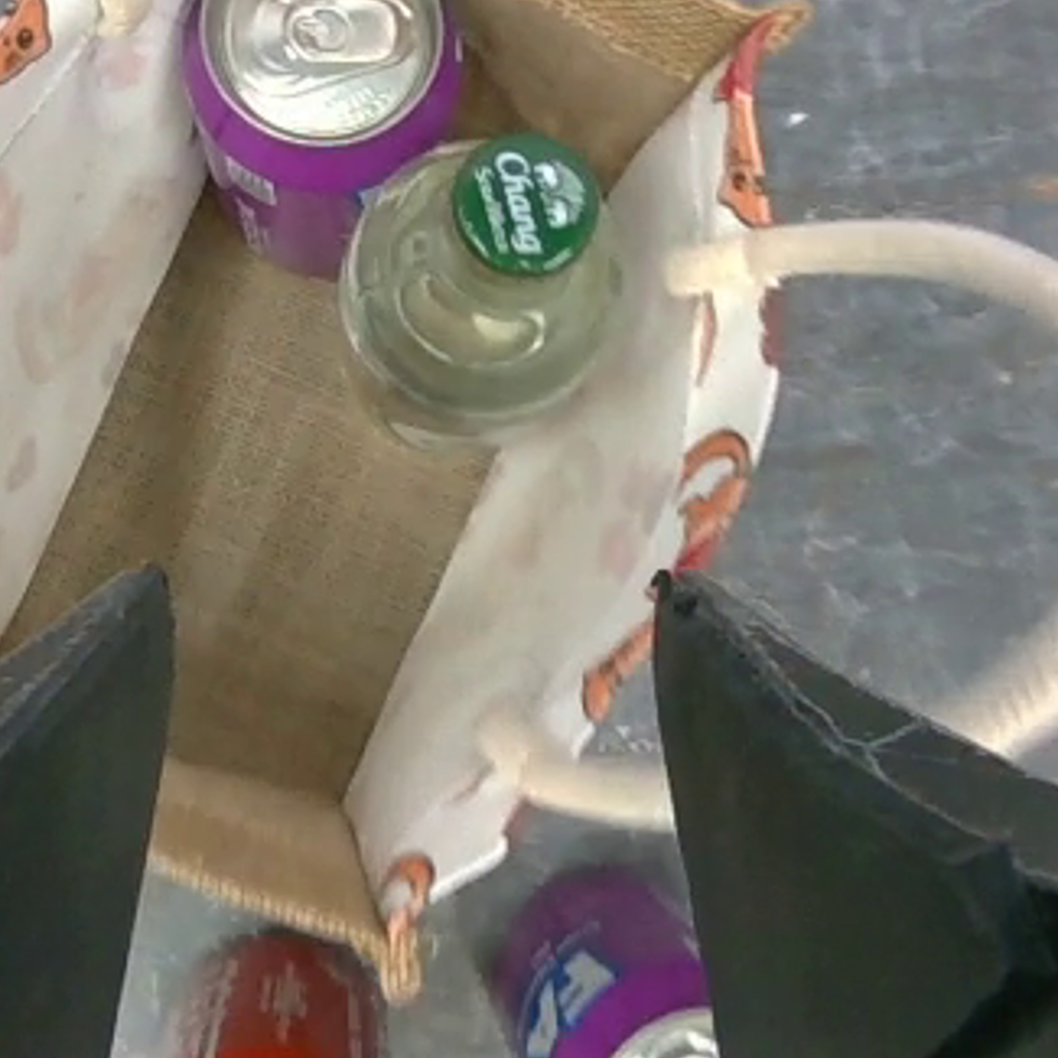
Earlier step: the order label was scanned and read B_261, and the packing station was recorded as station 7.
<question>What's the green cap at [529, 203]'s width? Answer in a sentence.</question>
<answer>That'd be about 1.0 inches.</answer>
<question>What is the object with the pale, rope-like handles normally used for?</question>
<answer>Carrying items</answer>
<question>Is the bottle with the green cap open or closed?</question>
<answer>Closed</answer>
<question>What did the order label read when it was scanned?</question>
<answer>The order label read B_261.</answer>
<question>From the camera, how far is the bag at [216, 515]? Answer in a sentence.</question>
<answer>It's about 15.0 inches away.</answer>
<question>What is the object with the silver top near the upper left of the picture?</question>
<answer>A purple drink can</answer>
